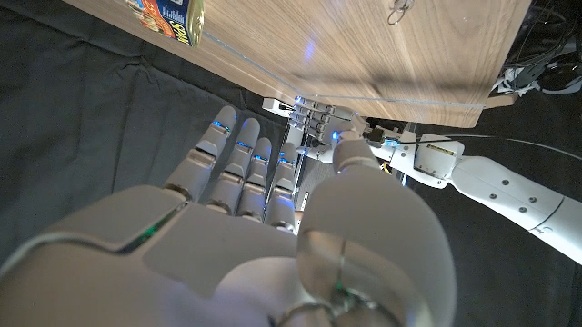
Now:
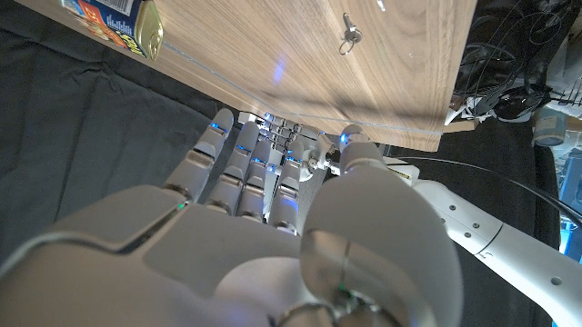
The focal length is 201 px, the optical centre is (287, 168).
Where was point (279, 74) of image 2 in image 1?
[314, 53]
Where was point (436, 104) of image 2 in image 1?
[485, 72]
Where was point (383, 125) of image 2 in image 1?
[418, 101]
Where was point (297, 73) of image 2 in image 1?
[334, 50]
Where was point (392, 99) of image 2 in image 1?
[434, 70]
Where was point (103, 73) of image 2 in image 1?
[142, 66]
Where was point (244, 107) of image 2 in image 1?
[268, 93]
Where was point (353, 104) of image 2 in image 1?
[389, 79]
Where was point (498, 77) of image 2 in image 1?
[545, 43]
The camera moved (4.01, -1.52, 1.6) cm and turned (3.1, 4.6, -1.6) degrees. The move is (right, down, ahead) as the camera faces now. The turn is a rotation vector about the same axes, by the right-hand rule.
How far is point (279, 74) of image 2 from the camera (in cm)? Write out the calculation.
Same point in image 1: (314, 53)
Lens distortion: small, but non-square pixels can throw off triangulation
Depth by eye ≈ 37.8 cm
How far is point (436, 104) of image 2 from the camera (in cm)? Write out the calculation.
Same point in image 1: (485, 72)
Lens distortion: small, but non-square pixels can throw off triangulation
Depth by eye ≈ 31.6 cm
